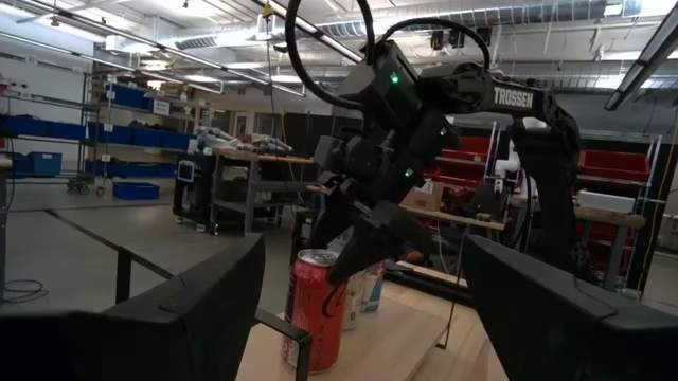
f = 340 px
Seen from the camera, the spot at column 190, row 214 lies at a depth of 397.3 cm.
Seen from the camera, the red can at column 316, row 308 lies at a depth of 35.8 cm.
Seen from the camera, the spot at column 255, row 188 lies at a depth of 368.4 cm.
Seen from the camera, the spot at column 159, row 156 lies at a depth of 483.4 cm.
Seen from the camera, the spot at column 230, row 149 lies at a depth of 365.2 cm.
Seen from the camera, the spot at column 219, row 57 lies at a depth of 498.7 cm.
